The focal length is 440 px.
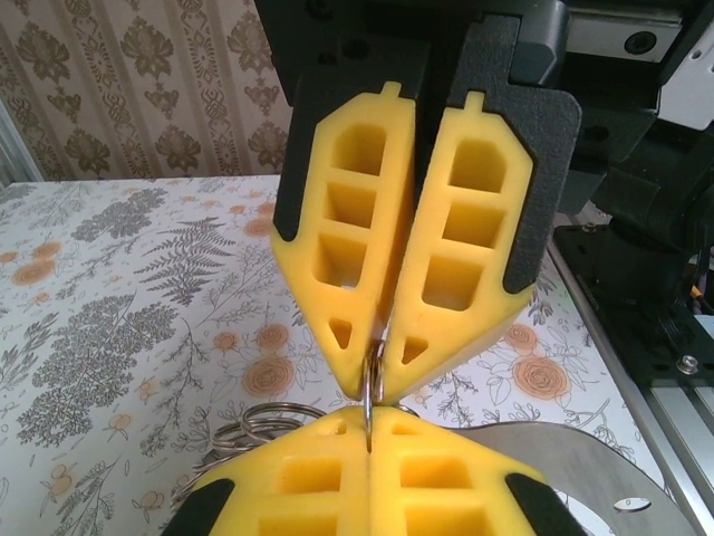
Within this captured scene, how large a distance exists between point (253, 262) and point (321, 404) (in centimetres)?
19.0

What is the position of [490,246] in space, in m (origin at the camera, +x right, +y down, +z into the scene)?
(0.027, -0.005, 0.092)

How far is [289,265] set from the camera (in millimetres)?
93

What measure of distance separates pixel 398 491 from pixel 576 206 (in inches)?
4.35

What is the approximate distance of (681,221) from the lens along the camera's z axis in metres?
0.287

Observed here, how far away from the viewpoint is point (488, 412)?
298 mm

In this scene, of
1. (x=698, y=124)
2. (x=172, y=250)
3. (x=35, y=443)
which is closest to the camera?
(x=698, y=124)

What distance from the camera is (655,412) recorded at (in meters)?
0.293

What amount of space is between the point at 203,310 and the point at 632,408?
0.347 m

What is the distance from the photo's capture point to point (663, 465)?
264 millimetres

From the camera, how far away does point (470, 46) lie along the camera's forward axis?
87mm

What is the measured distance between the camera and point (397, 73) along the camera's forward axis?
0.303ft

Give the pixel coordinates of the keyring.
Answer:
[369,389]

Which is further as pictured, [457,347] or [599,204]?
[599,204]

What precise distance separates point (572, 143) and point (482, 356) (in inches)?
10.84

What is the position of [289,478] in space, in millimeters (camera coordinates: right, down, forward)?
(-12, 35, 73)

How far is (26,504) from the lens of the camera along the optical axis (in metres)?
0.261

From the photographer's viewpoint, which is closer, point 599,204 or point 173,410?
point 173,410
